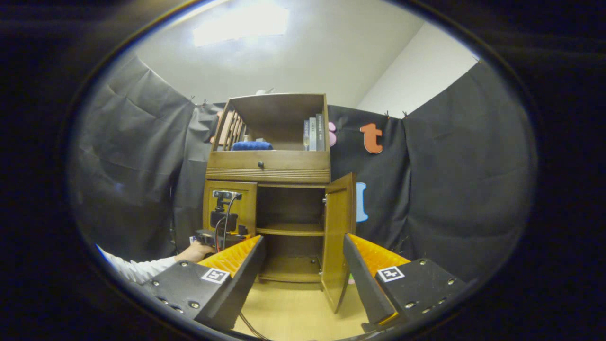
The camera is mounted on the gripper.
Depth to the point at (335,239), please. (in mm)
414mm from the camera.
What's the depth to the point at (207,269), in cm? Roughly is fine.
It's 7cm away.
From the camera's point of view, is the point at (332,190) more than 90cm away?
no
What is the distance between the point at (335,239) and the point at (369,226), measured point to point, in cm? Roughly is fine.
Roughly 64cm.
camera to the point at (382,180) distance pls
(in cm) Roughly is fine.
99cm from the camera.
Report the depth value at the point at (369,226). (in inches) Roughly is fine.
I'd estimate 36in.
